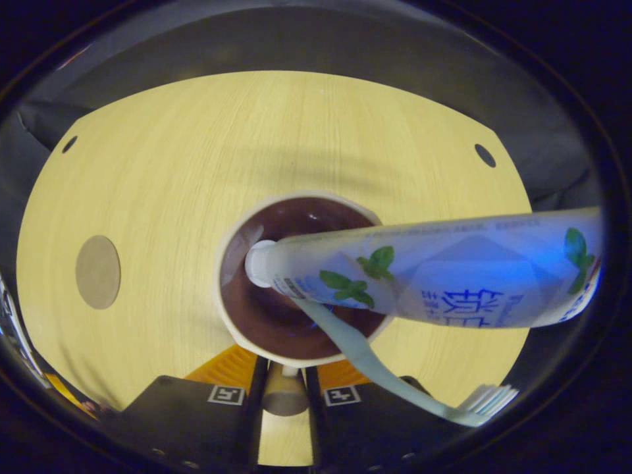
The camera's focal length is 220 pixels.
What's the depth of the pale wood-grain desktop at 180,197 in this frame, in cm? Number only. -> 16.3
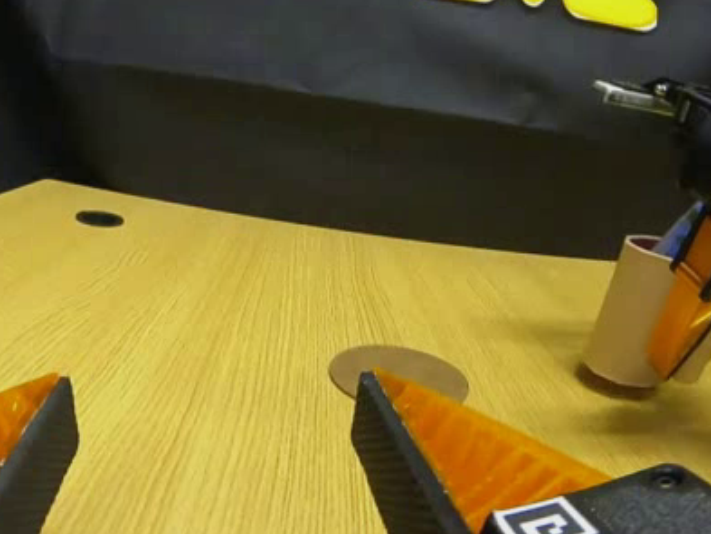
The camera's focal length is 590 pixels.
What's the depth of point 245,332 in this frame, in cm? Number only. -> 39.2
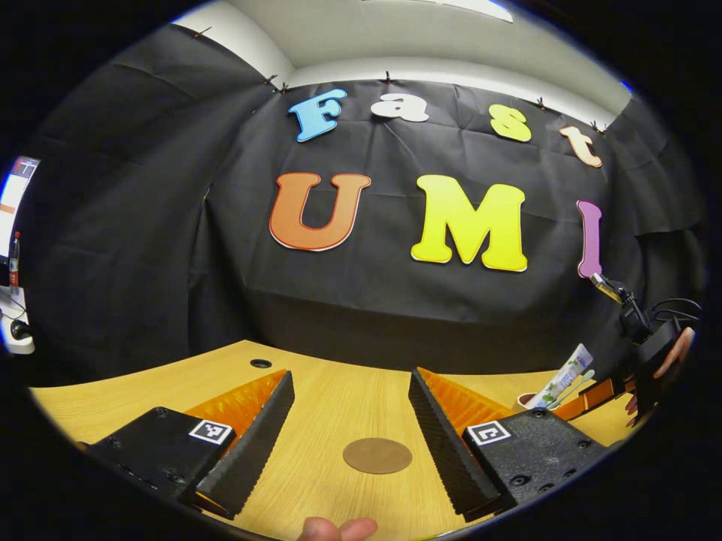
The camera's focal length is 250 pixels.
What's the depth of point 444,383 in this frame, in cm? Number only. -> 12.0
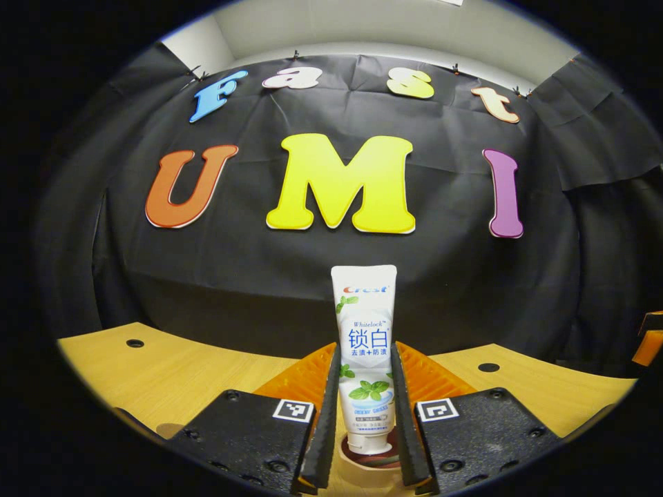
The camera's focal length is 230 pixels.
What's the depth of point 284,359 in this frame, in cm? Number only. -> 44.3
